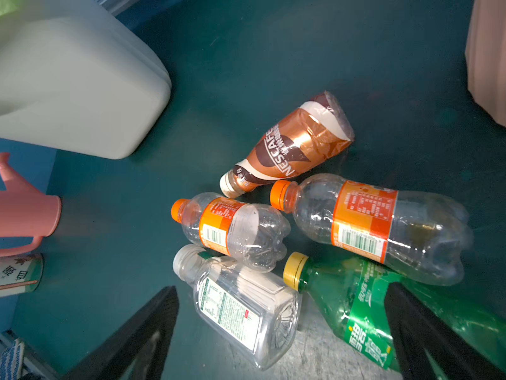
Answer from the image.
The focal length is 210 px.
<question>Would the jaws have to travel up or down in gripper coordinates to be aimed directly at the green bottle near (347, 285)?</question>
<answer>Down</answer>
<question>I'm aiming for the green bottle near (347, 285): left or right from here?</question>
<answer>Right</answer>
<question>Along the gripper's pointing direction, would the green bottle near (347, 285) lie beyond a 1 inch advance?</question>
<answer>Yes</answer>
